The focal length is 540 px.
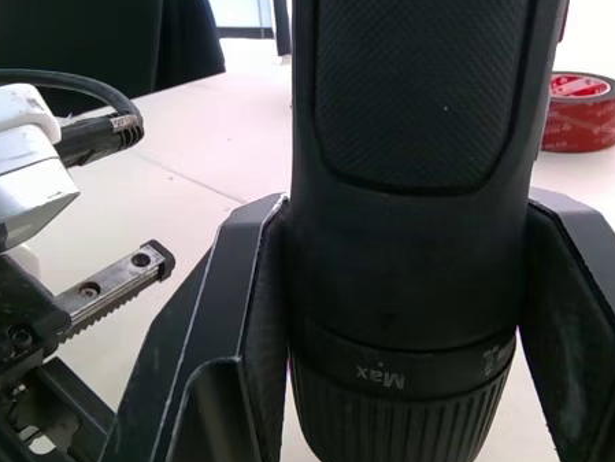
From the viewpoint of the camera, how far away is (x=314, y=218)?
7.5 centimetres

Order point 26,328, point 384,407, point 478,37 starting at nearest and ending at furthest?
point 478,37
point 384,407
point 26,328

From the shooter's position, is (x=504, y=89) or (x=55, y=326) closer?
(x=504, y=89)

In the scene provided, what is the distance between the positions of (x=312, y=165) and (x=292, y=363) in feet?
0.128

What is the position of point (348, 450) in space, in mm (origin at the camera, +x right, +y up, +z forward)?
(7, -36, 91)

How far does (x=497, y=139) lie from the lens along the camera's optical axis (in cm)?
6.4

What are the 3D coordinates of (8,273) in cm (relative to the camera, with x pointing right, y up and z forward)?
(-7.7, -1.1, 14.3)

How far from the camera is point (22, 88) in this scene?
0.114m

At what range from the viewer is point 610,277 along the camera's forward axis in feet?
0.206

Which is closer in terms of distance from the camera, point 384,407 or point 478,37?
point 478,37

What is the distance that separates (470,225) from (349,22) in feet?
0.097

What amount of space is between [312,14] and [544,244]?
0.146ft

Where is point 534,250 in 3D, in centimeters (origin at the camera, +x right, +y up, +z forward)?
(3.3, -0.3, 7.7)

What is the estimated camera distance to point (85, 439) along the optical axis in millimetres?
135

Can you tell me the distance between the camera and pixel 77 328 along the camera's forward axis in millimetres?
154

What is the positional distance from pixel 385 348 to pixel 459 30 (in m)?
0.044

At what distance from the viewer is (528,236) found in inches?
3.09

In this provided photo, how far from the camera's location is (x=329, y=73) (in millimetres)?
64

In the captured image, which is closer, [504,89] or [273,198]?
[504,89]

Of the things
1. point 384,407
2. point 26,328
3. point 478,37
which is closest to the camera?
point 478,37

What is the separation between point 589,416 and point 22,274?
0.448ft

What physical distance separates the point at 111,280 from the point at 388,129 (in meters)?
0.127

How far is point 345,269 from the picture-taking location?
74 millimetres
